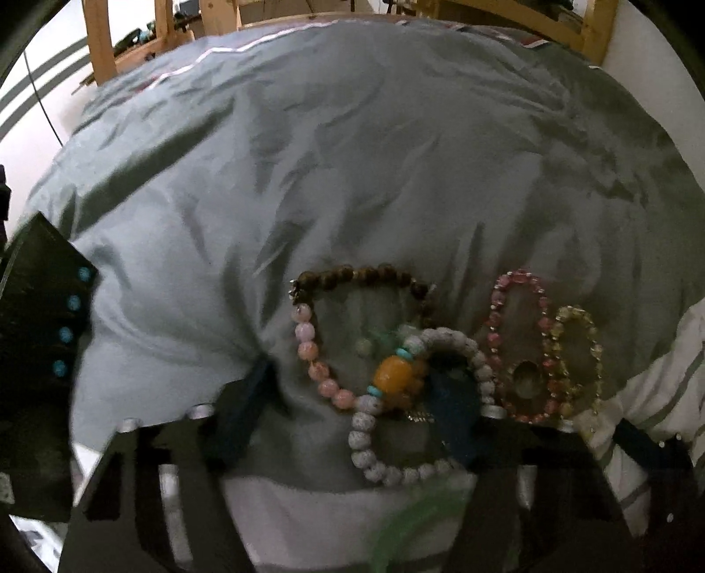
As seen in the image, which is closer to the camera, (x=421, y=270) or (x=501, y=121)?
(x=421, y=270)

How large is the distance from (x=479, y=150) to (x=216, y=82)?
0.27 meters

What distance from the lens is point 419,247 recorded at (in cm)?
12.5

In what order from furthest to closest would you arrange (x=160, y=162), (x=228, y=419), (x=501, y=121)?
(x=501, y=121)
(x=160, y=162)
(x=228, y=419)

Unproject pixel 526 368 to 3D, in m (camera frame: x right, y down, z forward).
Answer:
(0.082, 0.035, 0.103)

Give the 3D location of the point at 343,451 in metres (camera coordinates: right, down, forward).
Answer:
(-0.003, 0.060, 0.091)

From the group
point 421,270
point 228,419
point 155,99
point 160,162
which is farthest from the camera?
point 155,99

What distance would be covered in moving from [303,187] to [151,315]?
10.0cm

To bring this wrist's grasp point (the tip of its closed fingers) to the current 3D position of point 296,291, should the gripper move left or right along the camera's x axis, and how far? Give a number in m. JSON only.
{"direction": "left", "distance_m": 0.022}

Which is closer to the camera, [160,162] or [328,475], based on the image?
[328,475]

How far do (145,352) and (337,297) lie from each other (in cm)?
9.2

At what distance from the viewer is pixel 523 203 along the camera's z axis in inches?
5.29

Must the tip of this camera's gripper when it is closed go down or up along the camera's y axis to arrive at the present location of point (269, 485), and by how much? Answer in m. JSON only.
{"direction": "down", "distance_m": 0.040}

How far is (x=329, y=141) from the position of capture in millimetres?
151

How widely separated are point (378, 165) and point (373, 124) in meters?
0.04

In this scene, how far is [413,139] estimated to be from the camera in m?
0.16

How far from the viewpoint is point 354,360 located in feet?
0.35

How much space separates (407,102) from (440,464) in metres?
0.24

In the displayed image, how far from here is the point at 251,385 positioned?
0.09 meters

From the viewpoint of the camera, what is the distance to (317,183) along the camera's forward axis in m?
0.14

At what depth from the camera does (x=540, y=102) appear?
19.2cm

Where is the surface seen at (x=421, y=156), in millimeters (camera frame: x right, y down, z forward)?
(45, -86, 151)

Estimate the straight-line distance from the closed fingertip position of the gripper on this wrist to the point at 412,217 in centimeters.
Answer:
8.0

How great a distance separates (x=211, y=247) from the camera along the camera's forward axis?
0.12 metres

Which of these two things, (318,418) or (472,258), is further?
(472,258)

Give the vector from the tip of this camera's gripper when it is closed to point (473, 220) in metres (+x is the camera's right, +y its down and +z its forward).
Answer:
(0.066, -0.074, 0.001)

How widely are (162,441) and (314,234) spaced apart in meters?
0.11
